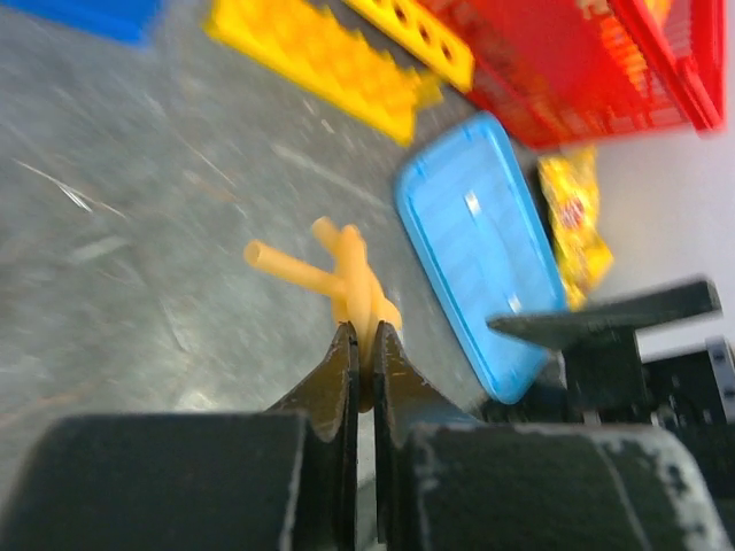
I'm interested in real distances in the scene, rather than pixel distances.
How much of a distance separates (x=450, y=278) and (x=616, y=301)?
28.5cm

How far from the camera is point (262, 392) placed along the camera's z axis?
1.251 feet

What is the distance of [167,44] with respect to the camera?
1.143 ft

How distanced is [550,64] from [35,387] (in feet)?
1.81

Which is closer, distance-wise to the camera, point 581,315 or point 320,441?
point 320,441

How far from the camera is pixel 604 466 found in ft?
0.10

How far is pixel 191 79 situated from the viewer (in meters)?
0.36

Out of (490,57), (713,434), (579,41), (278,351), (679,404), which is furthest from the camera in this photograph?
(490,57)

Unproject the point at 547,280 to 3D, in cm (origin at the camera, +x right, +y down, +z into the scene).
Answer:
(26.7, 0.6, 69.3)

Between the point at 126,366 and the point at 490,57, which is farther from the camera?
the point at 490,57

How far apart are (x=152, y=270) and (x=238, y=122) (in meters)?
0.15

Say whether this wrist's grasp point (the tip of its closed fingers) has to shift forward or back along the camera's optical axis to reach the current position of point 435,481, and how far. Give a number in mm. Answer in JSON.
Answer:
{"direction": "back", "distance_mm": 117}

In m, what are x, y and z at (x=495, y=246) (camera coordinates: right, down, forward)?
(0.163, -0.041, 0.606)

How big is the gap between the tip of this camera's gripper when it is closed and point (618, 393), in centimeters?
19.8

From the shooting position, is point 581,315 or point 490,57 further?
point 490,57

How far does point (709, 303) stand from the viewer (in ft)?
0.79

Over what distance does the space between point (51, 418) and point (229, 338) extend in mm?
127

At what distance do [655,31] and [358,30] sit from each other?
0.939 feet

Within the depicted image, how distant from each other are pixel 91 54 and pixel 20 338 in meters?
0.20

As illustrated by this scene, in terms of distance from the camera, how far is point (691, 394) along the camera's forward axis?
25.5 cm

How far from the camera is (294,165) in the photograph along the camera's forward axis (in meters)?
0.42

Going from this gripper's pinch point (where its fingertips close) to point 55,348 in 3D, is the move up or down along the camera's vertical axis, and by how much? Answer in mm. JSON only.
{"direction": "down", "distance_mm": 27}

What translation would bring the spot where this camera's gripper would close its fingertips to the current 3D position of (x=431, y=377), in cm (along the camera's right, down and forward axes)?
(6.8, 9.6, 37.1)

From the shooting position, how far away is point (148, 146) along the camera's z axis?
335 millimetres

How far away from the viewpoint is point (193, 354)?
1.136 feet

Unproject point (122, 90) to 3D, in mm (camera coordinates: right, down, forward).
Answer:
(-184, -137, 325)

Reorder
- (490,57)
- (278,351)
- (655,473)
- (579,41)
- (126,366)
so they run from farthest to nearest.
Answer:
(490,57), (579,41), (278,351), (126,366), (655,473)
